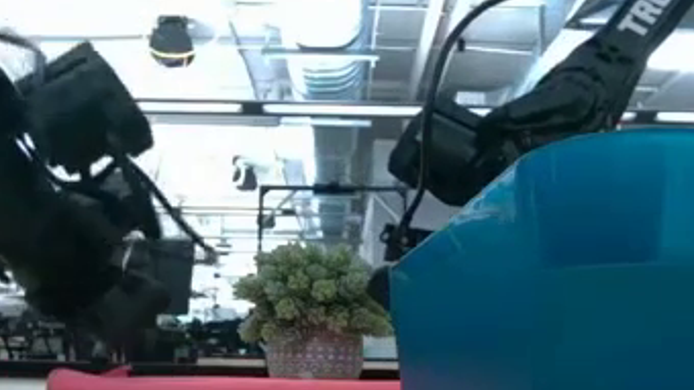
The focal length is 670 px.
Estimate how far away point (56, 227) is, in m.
0.443
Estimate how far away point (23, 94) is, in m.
0.423
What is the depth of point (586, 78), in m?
0.471
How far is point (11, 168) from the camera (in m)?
0.407
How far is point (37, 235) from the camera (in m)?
0.434
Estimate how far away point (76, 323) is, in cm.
44.2
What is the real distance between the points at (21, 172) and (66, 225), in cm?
4.9
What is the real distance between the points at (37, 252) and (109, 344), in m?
0.080
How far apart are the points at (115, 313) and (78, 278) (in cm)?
5.7
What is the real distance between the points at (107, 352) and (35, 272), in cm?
7.8
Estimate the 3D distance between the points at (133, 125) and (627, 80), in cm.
33.9
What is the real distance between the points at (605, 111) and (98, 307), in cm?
37.1
